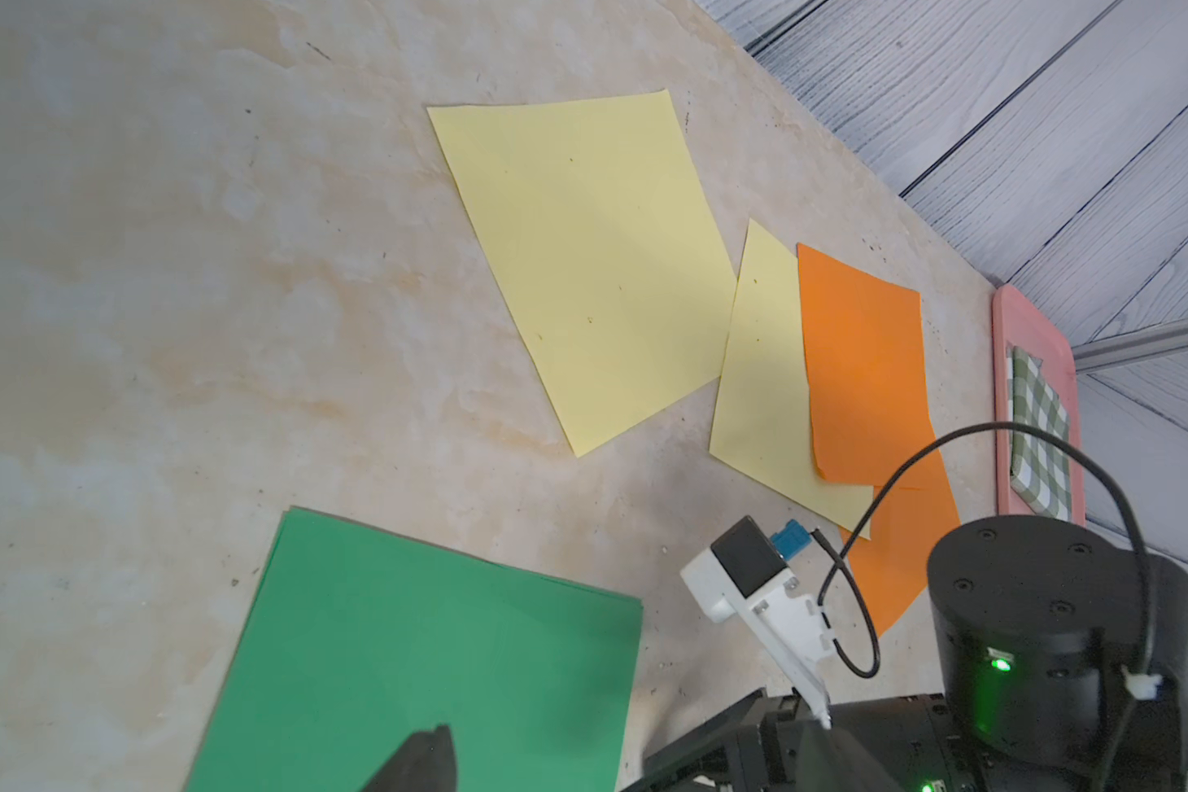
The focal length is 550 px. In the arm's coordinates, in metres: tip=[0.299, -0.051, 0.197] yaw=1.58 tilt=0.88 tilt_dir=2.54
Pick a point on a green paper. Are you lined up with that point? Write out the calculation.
Green paper: pixel (395, 636)
Going straight down, the gripper lands at: (378, 634)
Gap right in the picture ≈ 0.007 m
Gap up in the picture ≈ -0.001 m
Picture right, in the arm's axes = (cos(yaw), sin(yaw)) = (cos(1.58), sin(1.58)) = (-0.009, 1.000)
Picture up, in the arm's axes = (-sin(yaw), cos(yaw)) = (-1.000, -0.009)
Move = gap right × picture right + gap up × picture up = 0.007 × (-0.009, 1.000) + (-0.001) × (-1.000, -0.009) = (0.001, 0.007) m
New position = tip + move = (0.299, -0.051) + (0.001, 0.007) = (0.300, -0.044) m
Length of the move = √(0.001² + 0.007²) = 0.007 m
Lined up (within 0.02 m)? 0.007 < 0.02, so yes
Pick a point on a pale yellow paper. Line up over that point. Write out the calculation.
Pale yellow paper: pixel (580, 192)
Going straight down, the gripper lands at: (378, 634)
Gap right in the picture ≈ 0.098 m
Gap up in the picture ≈ 0.238 m
Picture right, in the arm's axes = (cos(yaw), sin(yaw)) = (cos(1.58), sin(1.58)) = (-0.009, 1.000)
Picture up, in the arm's axes = (-sin(yaw), cos(yaw)) = (-1.000, -0.009)
Move = gap right × picture right + gap up × picture up = 0.098 × (-0.009, 1.000) + 0.238 × (-1.000, -0.009) = (-0.239, 0.096) m
New position = tip + move = (0.299, -0.051) + (-0.239, 0.096) = (0.060, 0.045) m
Length of the move = √((-0.239)² + 0.096²) = 0.258 m
Lined up before the move (within 0.02 m)? 0.258 ≥ 0.02, so no
